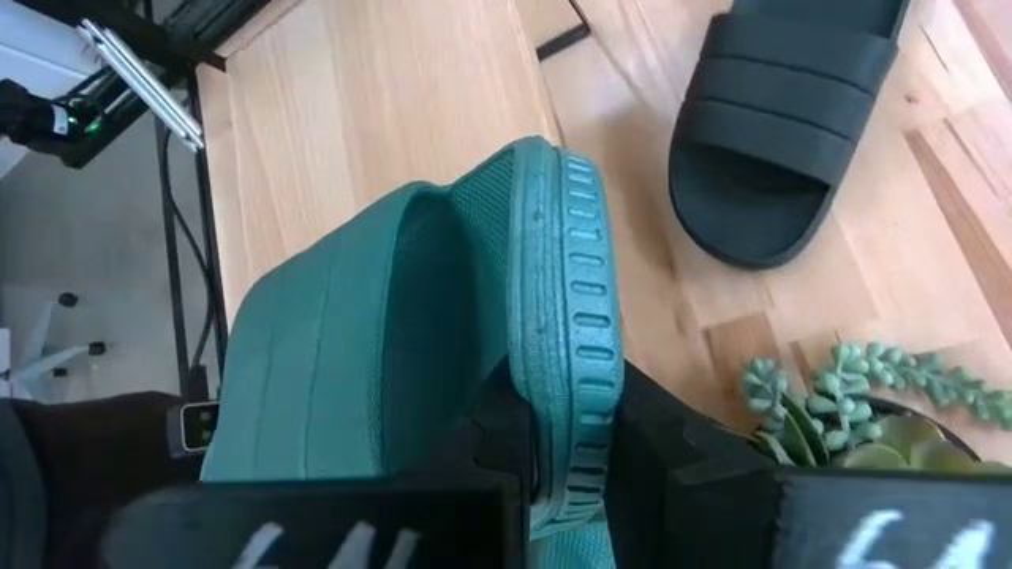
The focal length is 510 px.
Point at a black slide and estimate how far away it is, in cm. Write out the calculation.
Pixel: (799, 54)
Edge pixels: (690, 88), (854, 144)
Apparent span = √((854 − 690)² + (144 − 88)²) = 173 px
Real span ≈ 8.7 cm
Distance from the camera = focal length × real span / apparent span = 510 × 8.7 / 173 = 25.6 cm
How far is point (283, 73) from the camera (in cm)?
29.5
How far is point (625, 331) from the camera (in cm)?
33.6
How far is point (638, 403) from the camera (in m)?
0.079
